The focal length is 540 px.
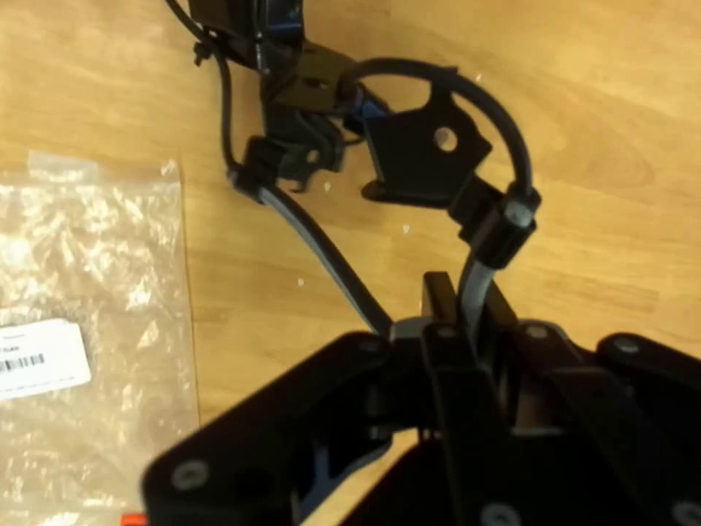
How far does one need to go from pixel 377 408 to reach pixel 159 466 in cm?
4.9

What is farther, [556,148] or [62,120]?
[556,148]

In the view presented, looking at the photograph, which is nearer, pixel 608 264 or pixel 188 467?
pixel 188 467

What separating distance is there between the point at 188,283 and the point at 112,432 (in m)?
0.130

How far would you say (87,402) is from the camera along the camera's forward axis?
40.1 cm

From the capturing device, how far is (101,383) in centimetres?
40.2

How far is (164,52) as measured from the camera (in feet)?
1.137

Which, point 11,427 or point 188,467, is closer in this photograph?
point 188,467

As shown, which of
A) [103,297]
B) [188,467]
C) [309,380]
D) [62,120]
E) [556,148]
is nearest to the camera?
[188,467]

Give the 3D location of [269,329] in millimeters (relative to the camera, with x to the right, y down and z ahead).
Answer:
(-63, 51, 418)

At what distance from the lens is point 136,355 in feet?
1.318

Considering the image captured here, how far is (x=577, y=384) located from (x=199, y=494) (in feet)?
0.223

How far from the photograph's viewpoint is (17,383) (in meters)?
0.385

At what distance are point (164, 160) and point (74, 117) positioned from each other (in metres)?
0.058

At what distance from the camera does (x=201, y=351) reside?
0.412 m

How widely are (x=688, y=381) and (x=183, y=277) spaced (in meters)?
0.344

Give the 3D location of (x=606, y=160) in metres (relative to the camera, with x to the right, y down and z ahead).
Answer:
(0.217, -0.087, 0.448)

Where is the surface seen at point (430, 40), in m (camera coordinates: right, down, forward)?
(0.057, -0.159, 0.383)

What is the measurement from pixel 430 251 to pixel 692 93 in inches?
10.40

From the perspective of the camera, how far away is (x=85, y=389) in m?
0.399

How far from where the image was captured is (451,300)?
14.7cm

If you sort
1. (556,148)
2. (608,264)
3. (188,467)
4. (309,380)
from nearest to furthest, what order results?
(188,467)
(309,380)
(556,148)
(608,264)

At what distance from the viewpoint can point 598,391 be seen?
0.316 ft
